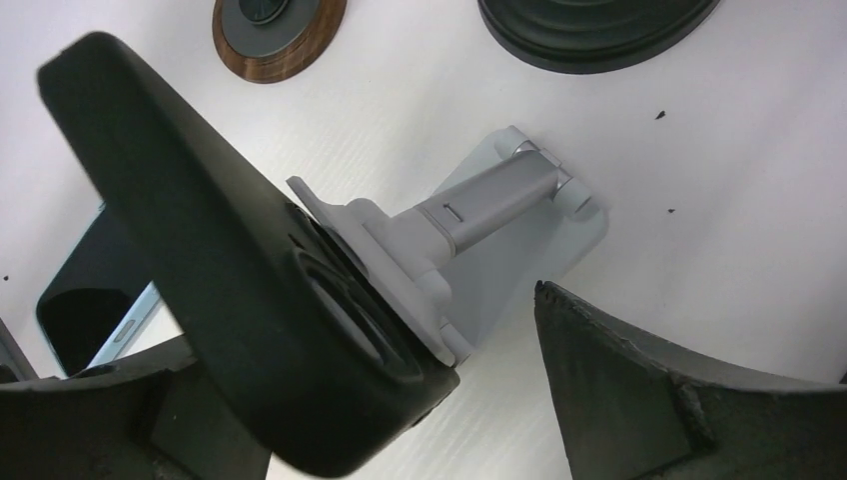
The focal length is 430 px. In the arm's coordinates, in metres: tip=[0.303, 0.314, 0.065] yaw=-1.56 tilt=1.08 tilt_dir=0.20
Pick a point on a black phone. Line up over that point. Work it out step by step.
Black phone: at (220, 251)
Spot straight below the gripper: (416, 290)
Error right in the picture ≈ 0.015 m, after correcting for the viewing angle (in raw pixels, the point is left of the landing spot)
Error up in the picture ≈ -0.001 m
Picture right, in the arm's axes = (cos(yaw), sin(yaw)) = (cos(-1.56), sin(-1.56)) = (0.011, -1.000)
Picture up, in the arm's axes = (-sin(yaw), cos(yaw)) = (1.000, 0.011)
Move = error right × picture right + error up × picture up = 0.015 × (0.011, -1.000) + (-0.001) × (1.000, 0.011) = (-0.001, -0.015) m
Goal = tip + move = (0.303, 0.314) + (-0.001, -0.015) = (0.302, 0.299) m
Distance to move = √((-0.001)² + (-0.015)²) = 0.015 m
Lined up to begin with (within 0.02 m)? 0.015 < 0.02, so yes
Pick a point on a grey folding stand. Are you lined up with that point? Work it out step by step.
Grey folding stand: at (500, 200)
Spot straight below the gripper: (416, 290)
Error right in the picture ≈ 0.028 m
Error up in the picture ≈ 0.032 m
Picture right, in the arm's axes = (cos(yaw), sin(yaw)) = (cos(-1.56), sin(-1.56)) = (0.011, -1.000)
Picture up, in the arm's axes = (-sin(yaw), cos(yaw)) = (1.000, 0.011)
Move = error right × picture right + error up × picture up = 0.028 × (0.011, -1.000) + 0.032 × (1.000, 0.011) = (0.032, -0.028) m
Goal = tip + move = (0.303, 0.314) + (0.032, -0.028) = (0.335, 0.286) m
Distance to move = √(0.032² + (-0.028)²) = 0.043 m
Lined up (within 0.02 m)? 0.043 ≥ 0.02, so no
